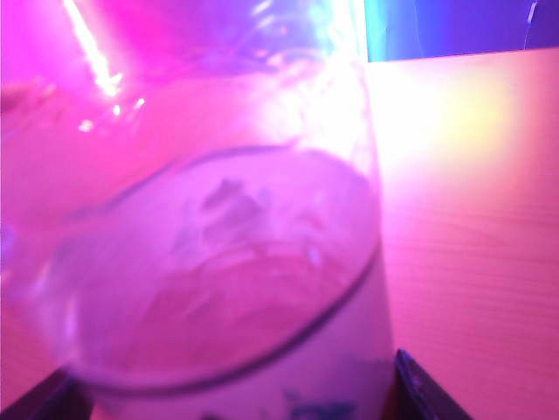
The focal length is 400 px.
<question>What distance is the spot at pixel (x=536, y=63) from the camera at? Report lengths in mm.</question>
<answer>459 millimetres</answer>
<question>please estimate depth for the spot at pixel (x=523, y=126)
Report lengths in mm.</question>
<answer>345 millimetres</answer>
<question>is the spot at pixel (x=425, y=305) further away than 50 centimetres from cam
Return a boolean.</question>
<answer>False</answer>
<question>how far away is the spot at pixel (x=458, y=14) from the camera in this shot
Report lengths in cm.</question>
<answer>147.8 centimetres</answer>
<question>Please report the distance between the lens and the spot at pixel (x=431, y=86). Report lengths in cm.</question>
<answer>46.6 centimetres</answer>
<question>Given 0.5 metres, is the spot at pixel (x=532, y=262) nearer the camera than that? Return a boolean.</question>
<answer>True</answer>
